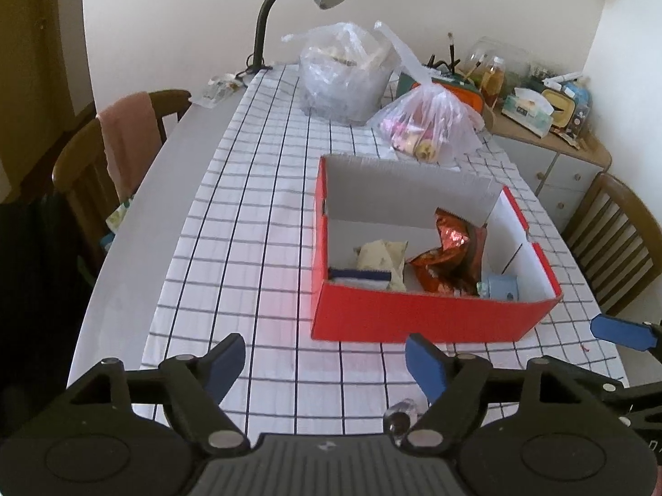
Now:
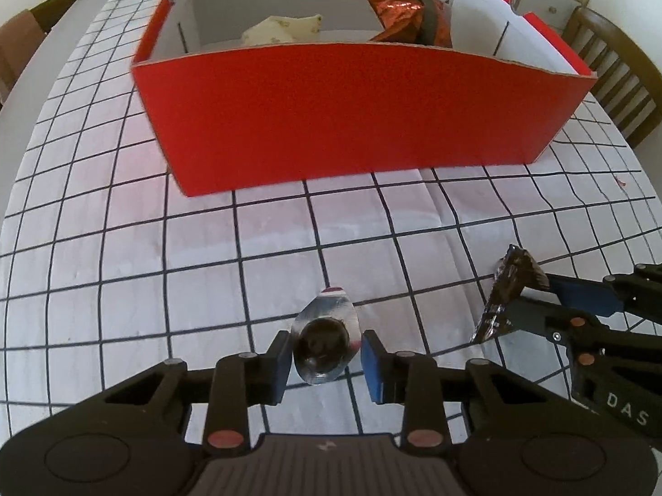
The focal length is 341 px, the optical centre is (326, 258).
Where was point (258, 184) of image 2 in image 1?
[355, 341]
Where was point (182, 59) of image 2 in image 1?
[353, 288]
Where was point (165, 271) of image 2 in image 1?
[296, 381]
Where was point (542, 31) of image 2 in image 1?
[540, 258]
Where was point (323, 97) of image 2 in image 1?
[408, 312]
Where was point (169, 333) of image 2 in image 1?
[296, 416]
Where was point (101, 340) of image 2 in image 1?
[247, 413]
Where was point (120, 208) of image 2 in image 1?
[264, 333]
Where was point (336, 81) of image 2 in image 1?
[417, 307]
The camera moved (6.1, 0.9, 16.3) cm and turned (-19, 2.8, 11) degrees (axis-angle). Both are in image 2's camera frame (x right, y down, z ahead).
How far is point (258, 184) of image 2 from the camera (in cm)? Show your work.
In image 1: (355, 341)
Lens distortion: small
Without the rotation = (355, 341) rotated by (19, -2.8, -11) degrees = (342, 222)
Disparity in x = 342 - 258 = 84 px
Pixels from centre = 342 - 326 = 16 px
Depth = (focal length · move right - pixels from centre · move ahead) / disparity = (341 · 6.1 - 16 · 16.3) / 84 = (2080.1 - 260.8) / 84 = 1819.3 / 84 = 21.7 cm
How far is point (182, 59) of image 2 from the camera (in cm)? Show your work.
In image 1: (353, 288)
Lens distortion: too large to triangulate
Estimated depth ≈ 11.0 cm
